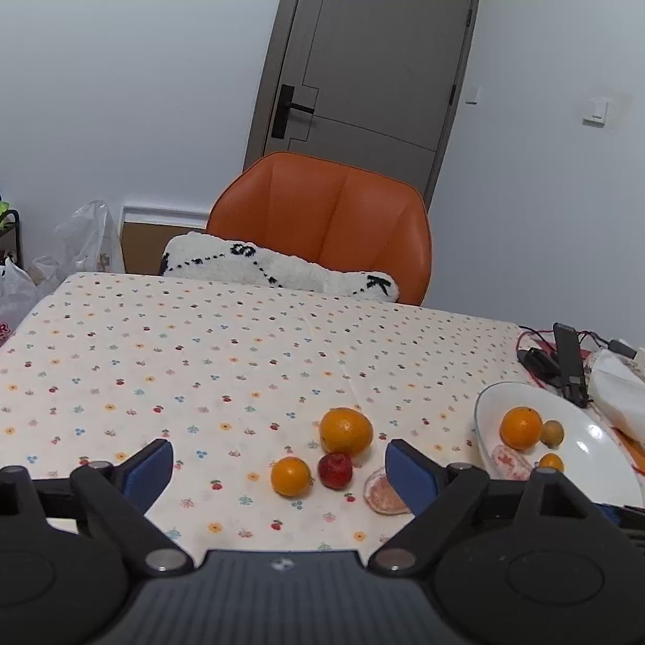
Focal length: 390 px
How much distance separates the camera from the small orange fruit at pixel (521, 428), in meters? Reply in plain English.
Along the camera's viewing axis, the small orange fruit at pixel (521, 428) is 0.296 m out.
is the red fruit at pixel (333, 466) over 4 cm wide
Nope
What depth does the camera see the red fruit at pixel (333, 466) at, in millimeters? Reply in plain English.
From the lens, the red fruit at pixel (333, 466) is about 246 mm away.
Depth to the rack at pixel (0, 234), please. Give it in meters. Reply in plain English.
The range from the camera to the rack at pixel (0, 234) is 1.247 m.
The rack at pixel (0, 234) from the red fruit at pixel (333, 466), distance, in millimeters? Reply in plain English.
The rack at pixel (0, 234) and the red fruit at pixel (333, 466) sit about 1649 mm from each other.
